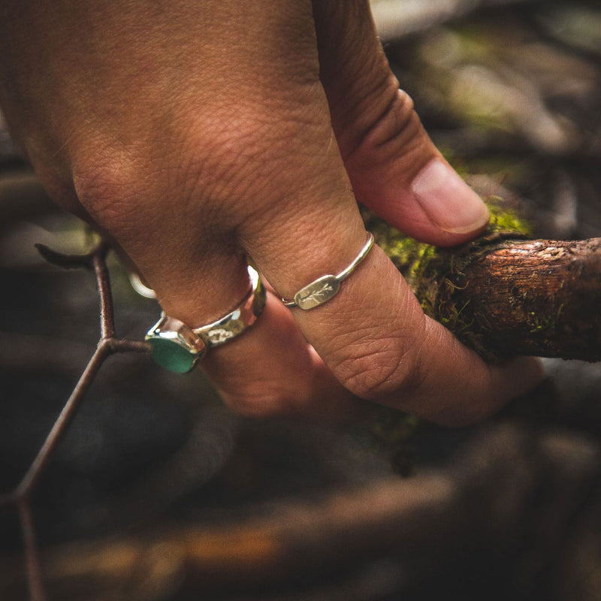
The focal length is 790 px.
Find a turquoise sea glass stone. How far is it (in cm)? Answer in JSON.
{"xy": [172, 355], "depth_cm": 14.7}
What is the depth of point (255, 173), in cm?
12.5
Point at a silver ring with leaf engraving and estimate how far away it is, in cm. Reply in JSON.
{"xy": [327, 283], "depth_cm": 13.1}
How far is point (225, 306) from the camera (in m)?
0.145
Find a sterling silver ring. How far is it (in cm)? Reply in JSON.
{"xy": [203, 337], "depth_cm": 14.7}
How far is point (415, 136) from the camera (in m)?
0.148
